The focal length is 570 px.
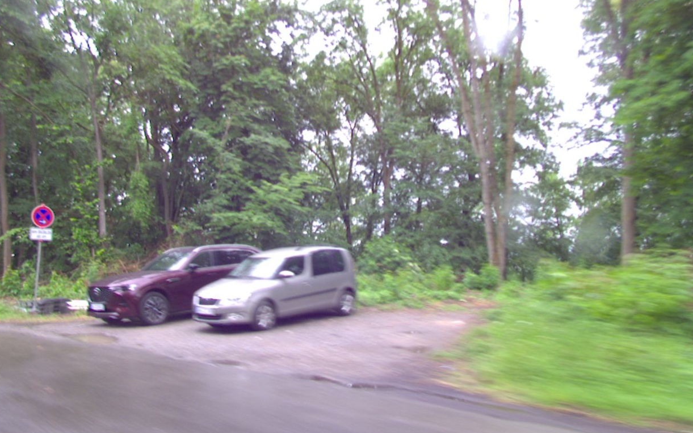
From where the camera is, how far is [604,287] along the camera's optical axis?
29.3 ft

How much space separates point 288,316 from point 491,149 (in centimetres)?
1651

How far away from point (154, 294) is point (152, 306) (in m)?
0.52

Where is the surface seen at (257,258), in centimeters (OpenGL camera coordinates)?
(-196, -89, -1223)

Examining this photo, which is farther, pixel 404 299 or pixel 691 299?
pixel 404 299

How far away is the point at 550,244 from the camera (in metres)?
31.2

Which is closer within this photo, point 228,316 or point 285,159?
point 228,316

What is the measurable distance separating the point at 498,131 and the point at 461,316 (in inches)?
709

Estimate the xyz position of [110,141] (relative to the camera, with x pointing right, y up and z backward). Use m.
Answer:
(-11.99, 3.69, -28.29)

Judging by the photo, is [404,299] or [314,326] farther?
[404,299]

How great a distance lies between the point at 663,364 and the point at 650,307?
161 centimetres

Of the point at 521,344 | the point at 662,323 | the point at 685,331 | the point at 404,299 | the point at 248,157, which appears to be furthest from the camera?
the point at 248,157

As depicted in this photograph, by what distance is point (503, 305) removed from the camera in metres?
13.3

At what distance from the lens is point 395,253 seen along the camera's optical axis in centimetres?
2376

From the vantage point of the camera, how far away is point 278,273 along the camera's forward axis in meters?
11.3

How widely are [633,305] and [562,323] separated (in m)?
1.11

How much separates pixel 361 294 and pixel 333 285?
1.95 metres

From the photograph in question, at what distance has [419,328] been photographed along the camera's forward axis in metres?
11.2

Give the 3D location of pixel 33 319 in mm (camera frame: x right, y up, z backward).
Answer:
(-8462, -2690, -14638)

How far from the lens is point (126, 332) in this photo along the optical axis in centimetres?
1150

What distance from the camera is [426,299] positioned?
615 inches

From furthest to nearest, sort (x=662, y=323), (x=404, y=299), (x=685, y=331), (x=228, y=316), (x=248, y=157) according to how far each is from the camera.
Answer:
(x=248, y=157) > (x=404, y=299) > (x=228, y=316) > (x=685, y=331) > (x=662, y=323)

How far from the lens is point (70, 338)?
36.1 feet
